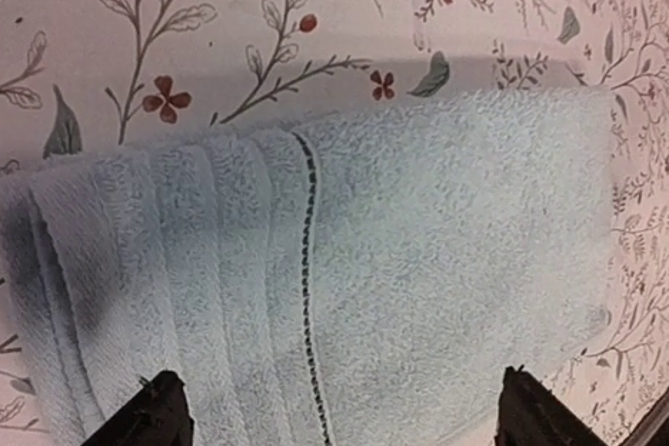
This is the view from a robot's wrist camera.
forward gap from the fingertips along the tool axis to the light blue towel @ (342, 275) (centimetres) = 6.1
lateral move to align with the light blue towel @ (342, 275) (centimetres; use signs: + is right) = -0.1
